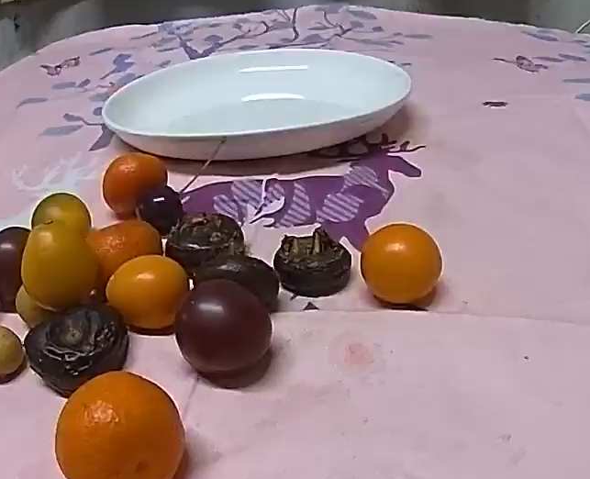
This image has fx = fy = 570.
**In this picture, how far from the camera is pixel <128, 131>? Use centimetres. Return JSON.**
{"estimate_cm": 38.9}

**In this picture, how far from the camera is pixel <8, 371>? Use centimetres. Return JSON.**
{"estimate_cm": 23.4}

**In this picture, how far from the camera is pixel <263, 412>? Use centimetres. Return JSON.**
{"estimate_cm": 20.7}

